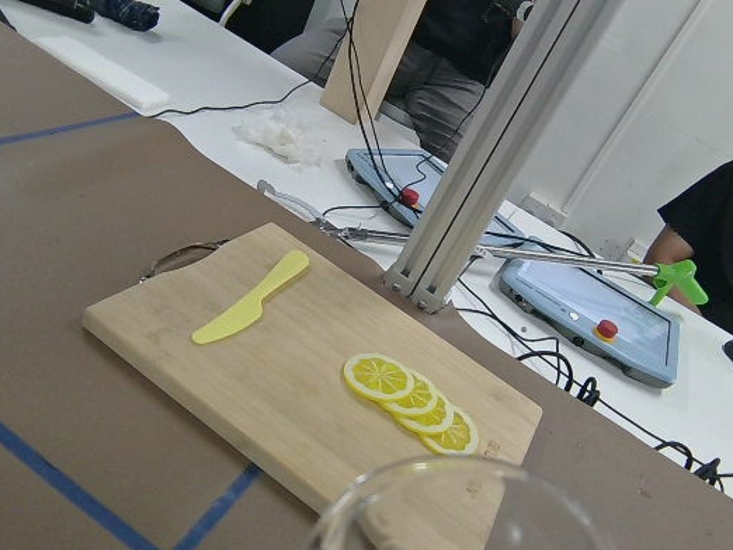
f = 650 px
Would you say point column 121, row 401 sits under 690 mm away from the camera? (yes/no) yes
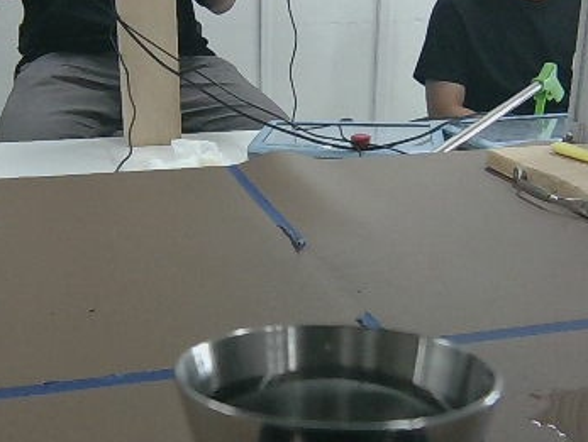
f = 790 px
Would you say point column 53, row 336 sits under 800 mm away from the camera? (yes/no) yes
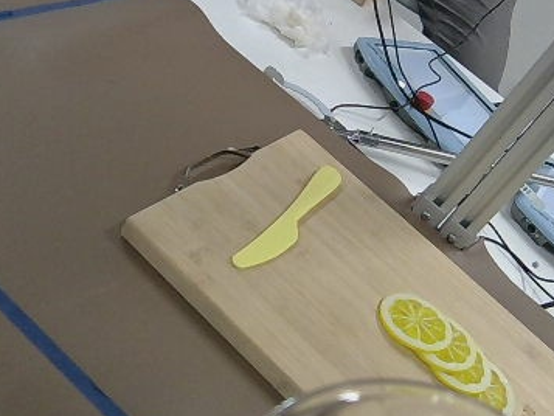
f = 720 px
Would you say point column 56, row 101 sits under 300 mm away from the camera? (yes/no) no
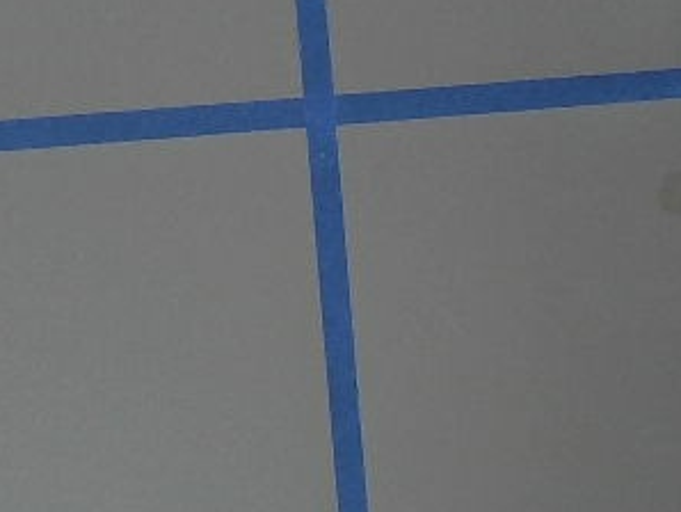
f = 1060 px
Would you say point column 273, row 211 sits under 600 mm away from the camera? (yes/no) yes
